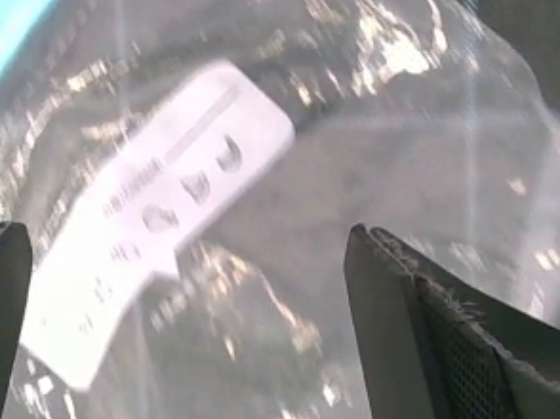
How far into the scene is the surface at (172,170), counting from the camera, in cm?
about 23.4 cm
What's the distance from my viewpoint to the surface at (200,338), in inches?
about 9.6 in
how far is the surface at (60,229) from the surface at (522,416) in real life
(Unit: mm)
about 191 mm
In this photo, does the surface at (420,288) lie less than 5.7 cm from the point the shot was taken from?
no
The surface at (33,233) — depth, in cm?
about 24.4 cm
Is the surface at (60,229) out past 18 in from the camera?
no
